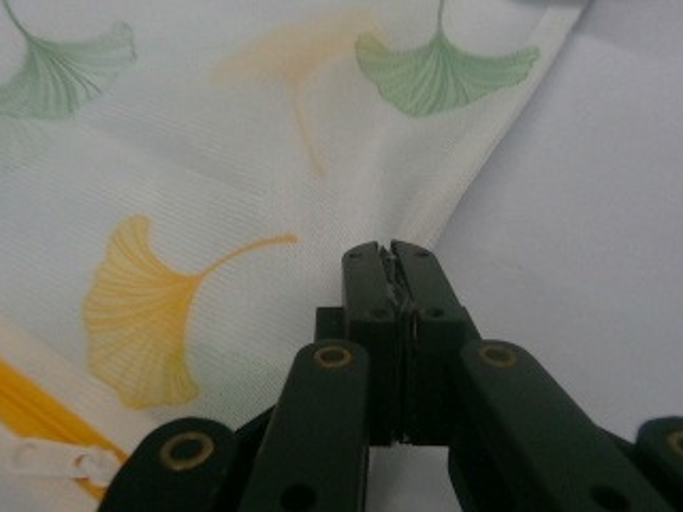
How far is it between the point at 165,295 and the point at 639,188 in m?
0.15

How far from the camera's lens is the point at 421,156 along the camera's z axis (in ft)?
0.51

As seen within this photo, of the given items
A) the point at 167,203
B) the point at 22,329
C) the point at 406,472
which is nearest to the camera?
the point at 406,472

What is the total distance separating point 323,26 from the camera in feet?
0.58

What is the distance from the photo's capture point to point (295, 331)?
0.425 feet

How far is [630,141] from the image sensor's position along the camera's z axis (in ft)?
0.50

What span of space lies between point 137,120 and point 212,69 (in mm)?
34

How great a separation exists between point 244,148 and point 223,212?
0.03m

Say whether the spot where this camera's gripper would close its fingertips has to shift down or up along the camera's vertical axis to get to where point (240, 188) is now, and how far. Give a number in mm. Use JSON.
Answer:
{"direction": "up", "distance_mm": 30}

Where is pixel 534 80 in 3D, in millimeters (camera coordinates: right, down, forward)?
(68, -62, 163)

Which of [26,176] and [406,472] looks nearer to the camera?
[406,472]

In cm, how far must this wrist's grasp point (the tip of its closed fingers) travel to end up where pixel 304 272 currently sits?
3.5

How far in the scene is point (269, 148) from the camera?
164mm

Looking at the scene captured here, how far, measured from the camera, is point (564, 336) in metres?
0.13

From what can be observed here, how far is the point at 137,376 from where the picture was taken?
0.12 m

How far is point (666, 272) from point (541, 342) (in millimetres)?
46

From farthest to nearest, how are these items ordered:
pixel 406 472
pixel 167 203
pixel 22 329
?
1. pixel 167 203
2. pixel 22 329
3. pixel 406 472

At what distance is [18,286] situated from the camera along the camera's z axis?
144mm

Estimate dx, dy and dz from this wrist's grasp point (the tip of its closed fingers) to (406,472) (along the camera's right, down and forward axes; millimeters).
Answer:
(4, 41, -12)

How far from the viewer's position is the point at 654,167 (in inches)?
5.90

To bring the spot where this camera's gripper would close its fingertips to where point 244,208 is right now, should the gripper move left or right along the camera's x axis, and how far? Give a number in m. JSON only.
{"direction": "left", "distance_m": 0.042}

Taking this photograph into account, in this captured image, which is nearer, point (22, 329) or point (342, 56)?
point (22, 329)

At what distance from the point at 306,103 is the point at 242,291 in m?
0.07

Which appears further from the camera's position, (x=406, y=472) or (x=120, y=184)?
(x=120, y=184)

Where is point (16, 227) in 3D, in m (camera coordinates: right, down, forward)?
(-0.110, -0.010, 0.157)

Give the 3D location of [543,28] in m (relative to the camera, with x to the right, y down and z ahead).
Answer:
(0.074, -0.084, 0.169)

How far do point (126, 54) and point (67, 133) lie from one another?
38 millimetres
